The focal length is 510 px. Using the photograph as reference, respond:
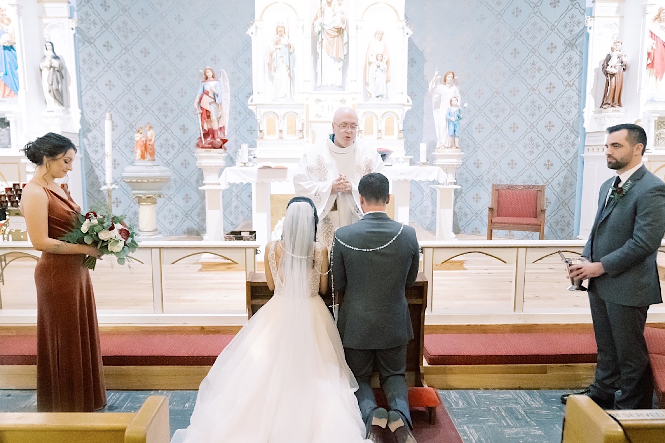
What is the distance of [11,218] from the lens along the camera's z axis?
6127 mm

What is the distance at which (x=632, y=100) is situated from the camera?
8.29 metres

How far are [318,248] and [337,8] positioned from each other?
6.31 m

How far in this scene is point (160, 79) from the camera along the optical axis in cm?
926

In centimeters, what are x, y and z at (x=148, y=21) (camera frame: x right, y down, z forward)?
(-326, -354, 914)

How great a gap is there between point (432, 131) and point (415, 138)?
0.34 m

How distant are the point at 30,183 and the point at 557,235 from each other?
874 cm

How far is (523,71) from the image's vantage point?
9098 millimetres

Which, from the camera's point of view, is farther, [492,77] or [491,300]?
[492,77]

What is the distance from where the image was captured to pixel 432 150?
9.55 metres

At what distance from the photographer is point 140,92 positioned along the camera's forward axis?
365 inches

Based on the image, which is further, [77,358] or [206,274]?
[206,274]

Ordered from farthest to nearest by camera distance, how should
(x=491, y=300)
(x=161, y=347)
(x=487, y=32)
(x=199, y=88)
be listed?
(x=487, y=32), (x=199, y=88), (x=491, y=300), (x=161, y=347)

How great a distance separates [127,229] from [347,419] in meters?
1.78

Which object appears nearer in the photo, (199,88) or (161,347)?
(161,347)

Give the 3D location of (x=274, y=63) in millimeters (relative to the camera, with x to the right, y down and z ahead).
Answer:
(-934, -2534, 8243)

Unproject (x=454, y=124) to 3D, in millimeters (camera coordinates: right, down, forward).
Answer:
(1953, -1553, 8225)

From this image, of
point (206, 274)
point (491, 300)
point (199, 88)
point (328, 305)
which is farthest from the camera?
point (199, 88)

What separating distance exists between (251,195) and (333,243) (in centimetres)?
706

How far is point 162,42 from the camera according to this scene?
921 centimetres

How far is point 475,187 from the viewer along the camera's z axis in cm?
950

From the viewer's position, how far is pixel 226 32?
30.4 feet

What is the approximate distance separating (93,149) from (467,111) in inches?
267
